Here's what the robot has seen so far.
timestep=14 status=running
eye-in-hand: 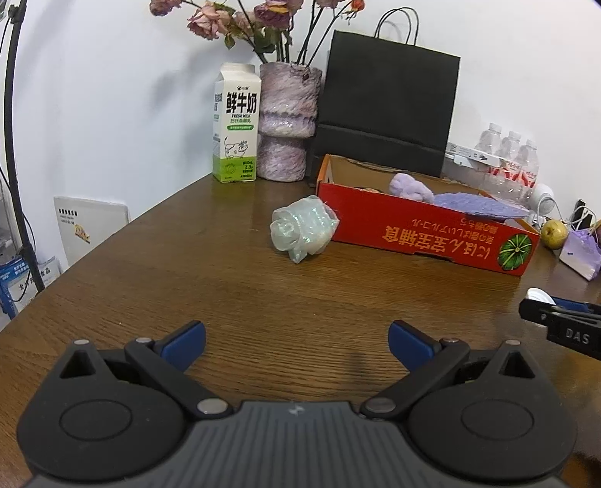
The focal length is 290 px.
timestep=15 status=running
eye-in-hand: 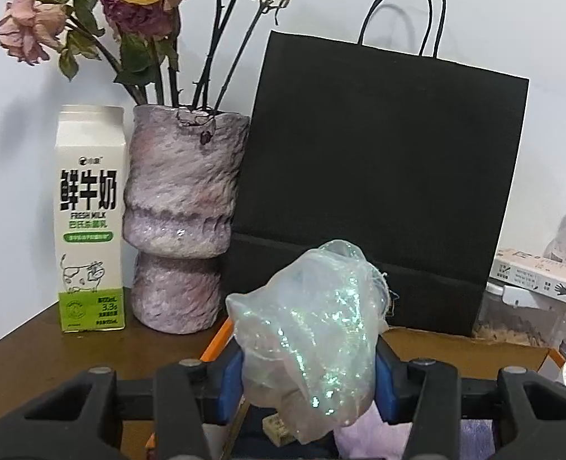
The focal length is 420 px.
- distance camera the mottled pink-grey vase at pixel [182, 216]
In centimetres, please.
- ~39.3 cm
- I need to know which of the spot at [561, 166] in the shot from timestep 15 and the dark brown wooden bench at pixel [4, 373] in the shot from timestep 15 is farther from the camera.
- The spot at [561, 166] in the shot from timestep 15
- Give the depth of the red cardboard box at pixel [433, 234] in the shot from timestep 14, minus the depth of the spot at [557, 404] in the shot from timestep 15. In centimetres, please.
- 24.9 cm
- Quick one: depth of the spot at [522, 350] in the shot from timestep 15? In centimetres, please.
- ~36.1 cm
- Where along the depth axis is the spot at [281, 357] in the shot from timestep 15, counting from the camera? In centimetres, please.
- ~11.8 cm
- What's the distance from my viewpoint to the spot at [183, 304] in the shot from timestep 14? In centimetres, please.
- ~21.6 cm
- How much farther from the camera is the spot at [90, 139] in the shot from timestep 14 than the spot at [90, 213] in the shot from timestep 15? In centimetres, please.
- 31.0 cm
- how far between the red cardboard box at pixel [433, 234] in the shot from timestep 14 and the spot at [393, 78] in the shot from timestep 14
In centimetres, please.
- ~32.3 cm
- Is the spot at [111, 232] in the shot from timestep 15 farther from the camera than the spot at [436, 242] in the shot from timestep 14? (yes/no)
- Yes
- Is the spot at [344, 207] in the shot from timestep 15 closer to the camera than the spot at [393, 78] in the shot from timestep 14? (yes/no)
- Yes
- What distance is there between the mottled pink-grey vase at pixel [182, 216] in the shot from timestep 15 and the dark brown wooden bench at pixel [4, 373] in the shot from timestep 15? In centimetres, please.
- ~23.3 cm
